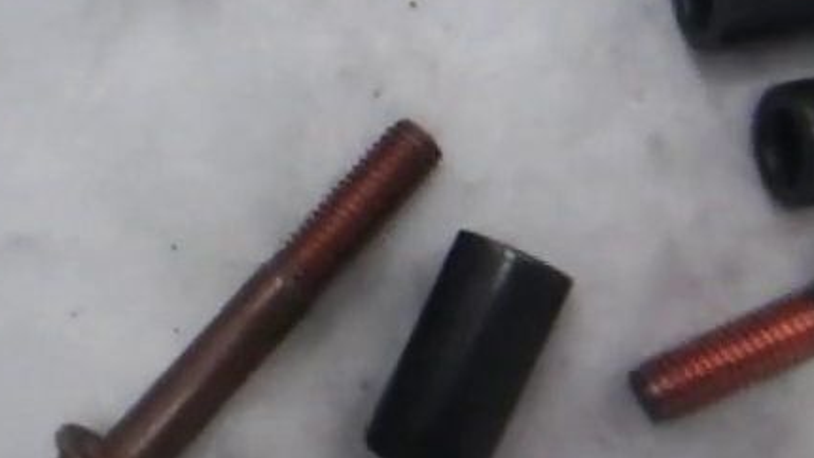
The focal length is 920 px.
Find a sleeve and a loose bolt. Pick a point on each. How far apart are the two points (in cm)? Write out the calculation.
Sleeve: at (470, 362), depth: about 12.6 cm
Loose bolt: at (233, 332), depth: about 13.2 cm
Gap across the image: about 3.3 cm
Depth gap = 13.2 - 12.6 = 0.6 cm
Straight-line distance = sqrt(gap across the image^2 + depth gap^2) = sqrt(3.3^2 + 0.6^2) = 3.4 cm
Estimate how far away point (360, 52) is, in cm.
13.8
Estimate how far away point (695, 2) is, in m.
0.134
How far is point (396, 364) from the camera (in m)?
0.135
